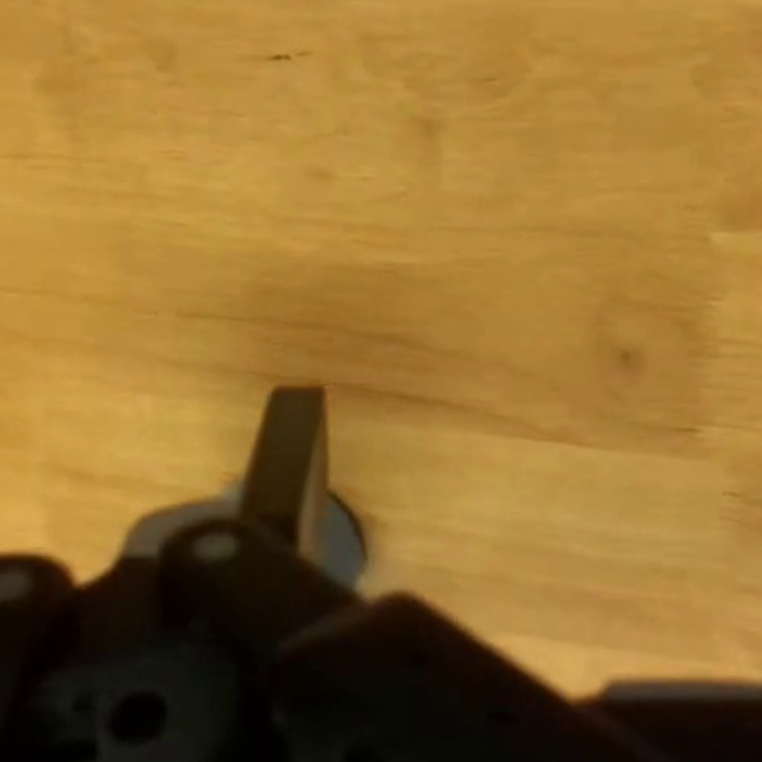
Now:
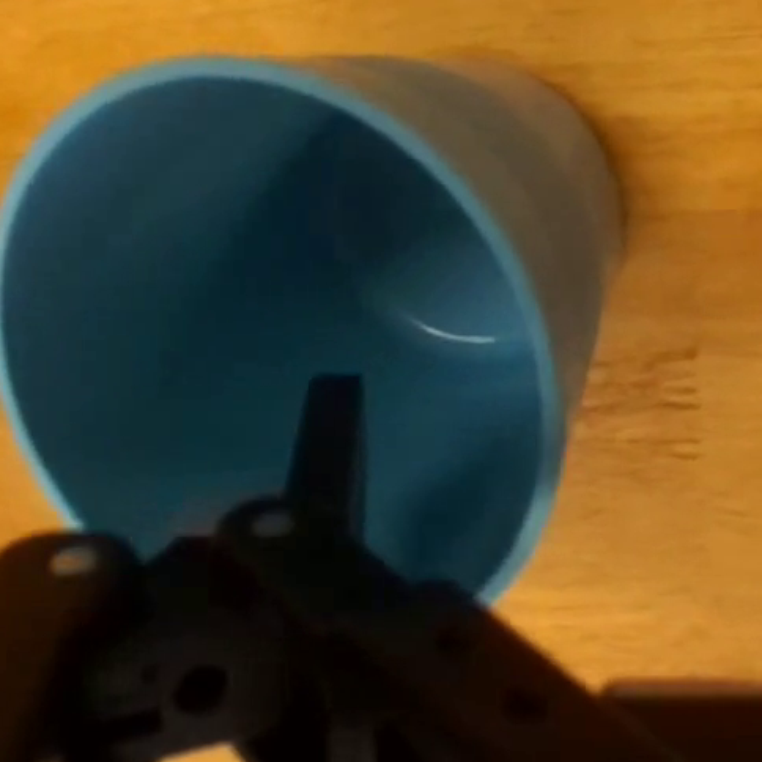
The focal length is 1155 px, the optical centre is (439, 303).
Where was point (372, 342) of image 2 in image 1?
hidden
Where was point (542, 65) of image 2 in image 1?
[331, 481]
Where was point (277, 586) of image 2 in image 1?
on the gripper
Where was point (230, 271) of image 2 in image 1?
hidden
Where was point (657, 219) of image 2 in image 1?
[380, 558]
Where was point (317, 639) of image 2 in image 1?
on the gripper
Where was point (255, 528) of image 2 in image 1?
on the gripper
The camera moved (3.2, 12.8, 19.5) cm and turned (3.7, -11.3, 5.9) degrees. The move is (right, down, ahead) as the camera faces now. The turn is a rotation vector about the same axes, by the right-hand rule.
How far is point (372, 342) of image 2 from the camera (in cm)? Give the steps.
Same point in image 1: hidden, so can't triangulate
Depth by eye ≈ 21.5 cm
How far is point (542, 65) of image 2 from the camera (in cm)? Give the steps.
Same point in image 1: (331, 481)
Lens distortion: small
With the camera's turn undone = (331, 481) rotated by (-3.7, 11.3, -5.9) degrees = (582, 557)
Shift in y = 557 − 65 = 492 px
Pixels from centre = 557 − 303 = 254 px
Depth = (focal length × move down − pixels from centre × move ahead) / shift = (1155 × 12.8 − 254 × 19.5) / 492 = (14784 − 4953) / 492 = 9831 / 492 = 20.0 cm
